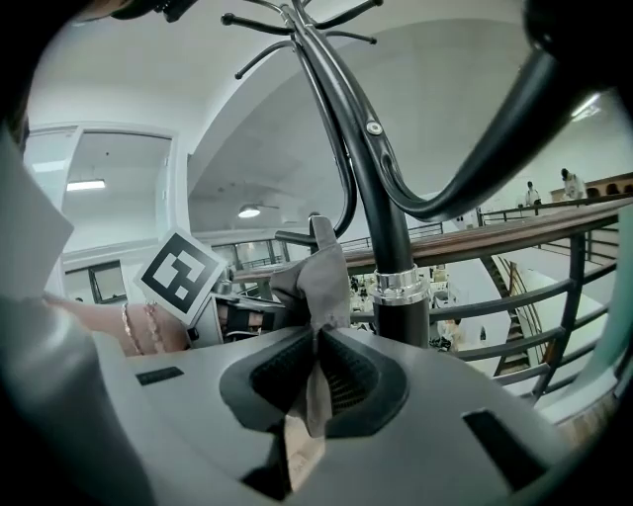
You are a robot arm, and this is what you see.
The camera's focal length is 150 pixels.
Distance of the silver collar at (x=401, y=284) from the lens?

0.3 ft

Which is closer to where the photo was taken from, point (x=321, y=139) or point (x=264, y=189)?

Point (x=321, y=139)

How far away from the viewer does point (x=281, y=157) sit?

10.0 ft

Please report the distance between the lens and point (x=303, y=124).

7.3 ft

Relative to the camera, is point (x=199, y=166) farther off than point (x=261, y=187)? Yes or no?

No

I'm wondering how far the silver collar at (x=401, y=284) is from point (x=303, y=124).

10.4 ft

